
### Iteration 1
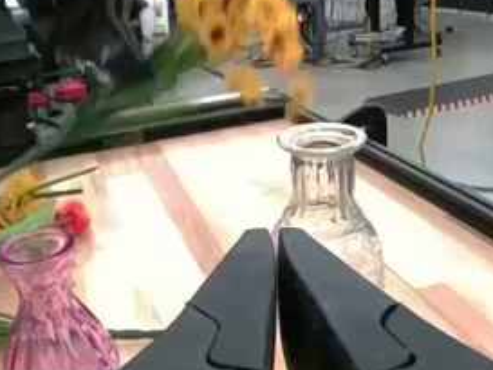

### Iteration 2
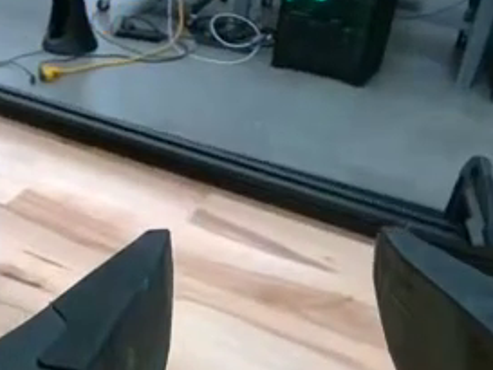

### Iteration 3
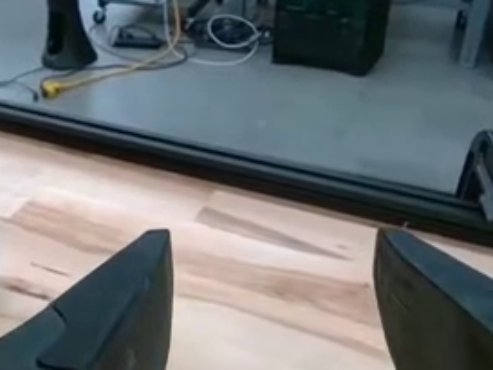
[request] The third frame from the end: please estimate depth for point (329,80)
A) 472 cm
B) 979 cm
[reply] A
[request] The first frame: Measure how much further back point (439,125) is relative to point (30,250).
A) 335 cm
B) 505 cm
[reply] A
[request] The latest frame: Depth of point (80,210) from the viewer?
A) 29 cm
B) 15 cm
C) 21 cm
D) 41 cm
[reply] D
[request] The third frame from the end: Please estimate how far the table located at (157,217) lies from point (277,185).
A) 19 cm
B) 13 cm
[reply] B
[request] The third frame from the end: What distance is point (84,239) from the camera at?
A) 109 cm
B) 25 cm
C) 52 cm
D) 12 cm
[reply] C
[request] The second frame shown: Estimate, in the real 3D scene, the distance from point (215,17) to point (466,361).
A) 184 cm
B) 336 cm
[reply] B
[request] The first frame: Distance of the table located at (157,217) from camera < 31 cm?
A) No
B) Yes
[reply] A
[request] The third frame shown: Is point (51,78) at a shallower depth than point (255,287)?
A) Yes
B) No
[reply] B
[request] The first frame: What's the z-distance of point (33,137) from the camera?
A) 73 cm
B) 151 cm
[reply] A
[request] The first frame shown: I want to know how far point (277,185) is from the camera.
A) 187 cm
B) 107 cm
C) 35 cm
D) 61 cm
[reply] D
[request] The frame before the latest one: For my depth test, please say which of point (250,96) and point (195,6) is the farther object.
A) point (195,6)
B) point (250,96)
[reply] A
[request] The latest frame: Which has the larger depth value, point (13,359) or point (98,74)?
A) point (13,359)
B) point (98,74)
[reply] B
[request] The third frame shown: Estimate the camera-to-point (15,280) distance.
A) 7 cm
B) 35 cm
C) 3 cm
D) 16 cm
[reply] B
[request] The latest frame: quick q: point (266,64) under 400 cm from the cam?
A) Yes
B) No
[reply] A
